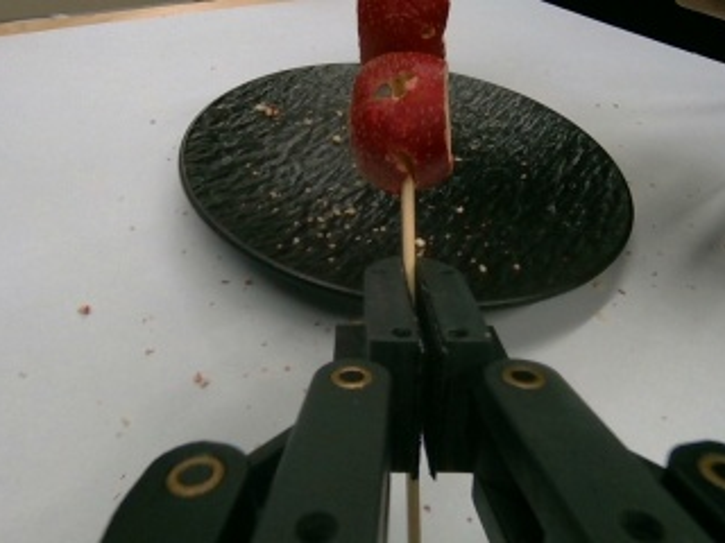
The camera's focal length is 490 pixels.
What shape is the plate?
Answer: The plate is round.
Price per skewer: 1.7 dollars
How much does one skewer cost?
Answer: One skewer costs 1.7 dollars.
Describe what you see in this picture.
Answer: My gripper is holding a thin wooden skewer with red-skinned pieces that look like apple on it, in front of a black plate on a white surface scattered with crumbs.
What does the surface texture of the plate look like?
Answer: It has a rough, rippled texture, a bit like slate.
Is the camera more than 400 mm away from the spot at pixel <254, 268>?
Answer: nope
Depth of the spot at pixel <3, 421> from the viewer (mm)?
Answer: 143 mm
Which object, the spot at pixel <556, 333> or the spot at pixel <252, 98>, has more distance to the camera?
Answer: the spot at pixel <252, 98>
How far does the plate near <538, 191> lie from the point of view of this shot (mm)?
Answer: 241 mm
